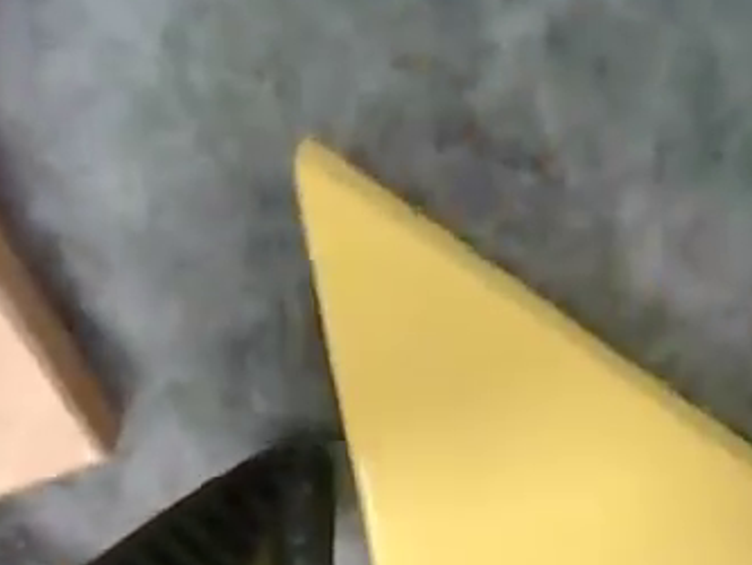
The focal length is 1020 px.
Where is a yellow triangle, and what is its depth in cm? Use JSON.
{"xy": [574, 527], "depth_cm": 11.3}
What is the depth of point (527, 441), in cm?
10.9
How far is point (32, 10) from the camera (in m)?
0.097
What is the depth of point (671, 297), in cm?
10.7
